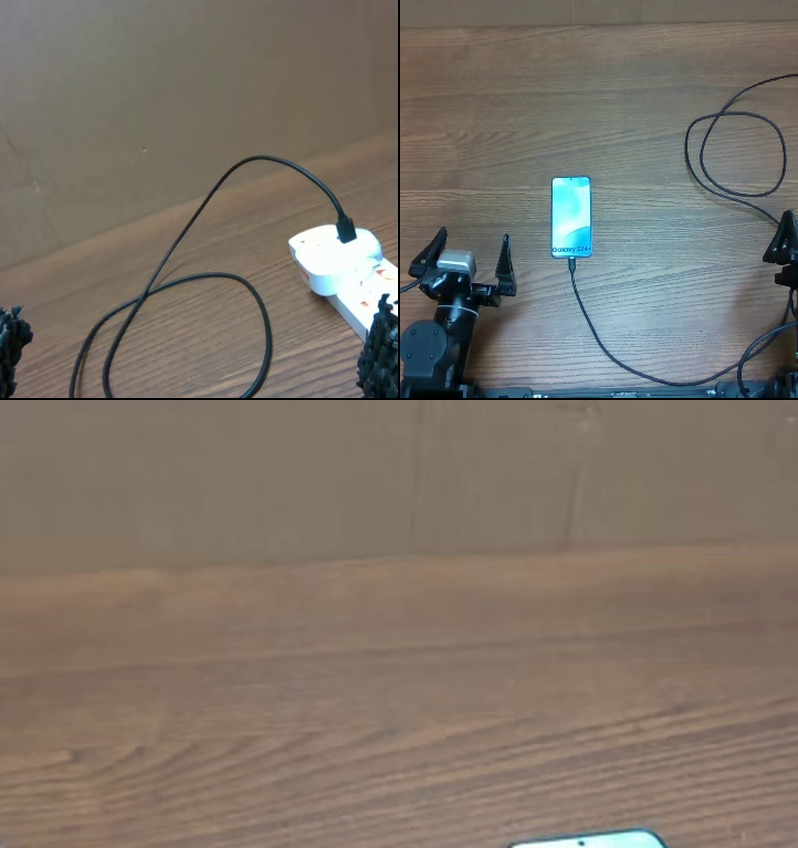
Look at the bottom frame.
Q: Give the depth of the brown cardboard wall at [297, 412] relative to the camera. I need it in millimeters.
A: About 571mm
Q: Need to know the nearer one: the spot at pixel [175, 416] or the spot at pixel [513, 793].
A: The spot at pixel [513, 793]
Q: which of the spot at pixel [161, 668] and the spot at pixel [505, 613] does the camera see from farther away
A: The spot at pixel [505, 613]
